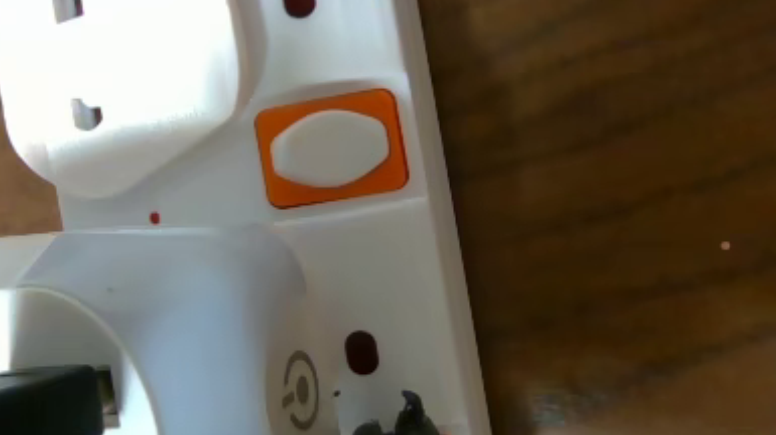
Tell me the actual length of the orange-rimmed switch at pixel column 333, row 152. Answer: 2.2 centimeters
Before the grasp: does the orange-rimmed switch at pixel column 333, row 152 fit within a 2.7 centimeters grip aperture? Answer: Yep
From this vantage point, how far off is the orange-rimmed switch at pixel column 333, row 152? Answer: 10.0 centimeters
